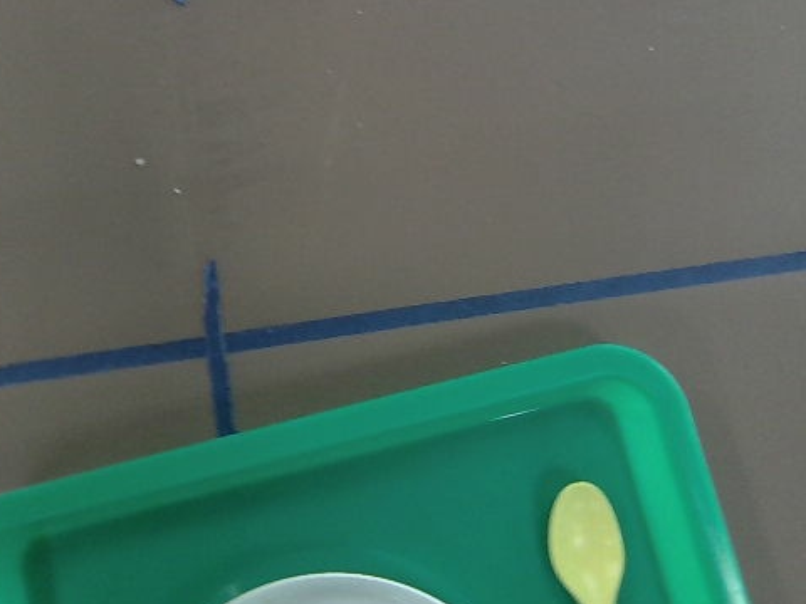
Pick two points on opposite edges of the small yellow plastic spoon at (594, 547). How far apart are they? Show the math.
Physical span ≈ 3.4 cm
Edges: (548, 547), (623, 547)
Span in the image = 623 − 548 = 75 px
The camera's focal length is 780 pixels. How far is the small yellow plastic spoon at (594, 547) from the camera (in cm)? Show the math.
Distance from the camera = focal length × physical span / span in the image = 780 × 3.4 / 75 = 35.4 cm
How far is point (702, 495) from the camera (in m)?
0.34
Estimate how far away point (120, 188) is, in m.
0.37
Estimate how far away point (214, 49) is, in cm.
38.4
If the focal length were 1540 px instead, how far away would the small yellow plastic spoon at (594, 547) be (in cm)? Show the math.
Distance from the camera = focal length × physical span / span in the image = 1540 × 3.4 / 75 = 69.8 cm
